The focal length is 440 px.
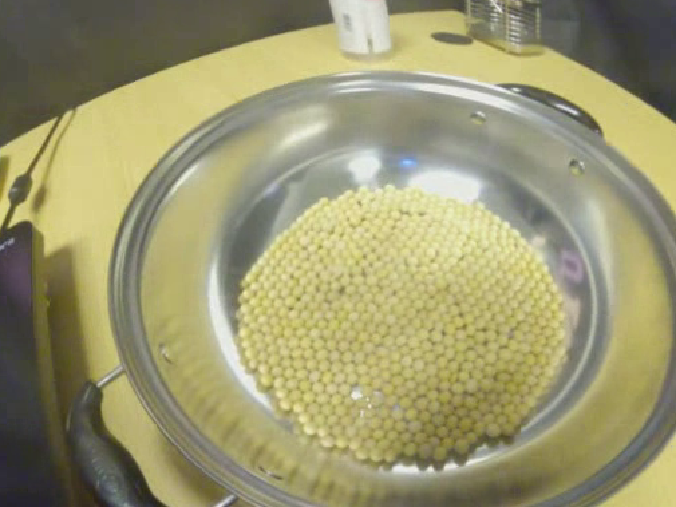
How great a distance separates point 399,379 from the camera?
0.653 ft

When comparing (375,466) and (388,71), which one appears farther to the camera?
(388,71)

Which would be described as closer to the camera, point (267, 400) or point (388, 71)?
point (267, 400)

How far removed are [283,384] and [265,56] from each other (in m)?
0.468

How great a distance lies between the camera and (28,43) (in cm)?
36.9

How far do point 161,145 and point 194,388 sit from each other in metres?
0.303

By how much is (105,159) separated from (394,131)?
0.939 feet

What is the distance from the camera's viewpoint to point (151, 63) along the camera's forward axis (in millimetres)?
491

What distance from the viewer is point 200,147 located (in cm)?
22.8

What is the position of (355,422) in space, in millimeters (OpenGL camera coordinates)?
(11, -87, -185)

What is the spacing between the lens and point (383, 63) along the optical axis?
453 millimetres

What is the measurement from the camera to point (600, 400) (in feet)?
0.551

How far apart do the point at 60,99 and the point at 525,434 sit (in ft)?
2.047

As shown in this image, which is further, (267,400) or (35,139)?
(35,139)

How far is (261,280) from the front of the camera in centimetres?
23.9

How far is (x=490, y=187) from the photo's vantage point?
26.2 cm

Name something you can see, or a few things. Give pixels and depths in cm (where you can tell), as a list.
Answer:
- glass holder (505, 18)
- pot (410, 300): 22.8 cm

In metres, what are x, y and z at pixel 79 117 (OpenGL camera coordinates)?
(-0.310, 0.219, -0.456)
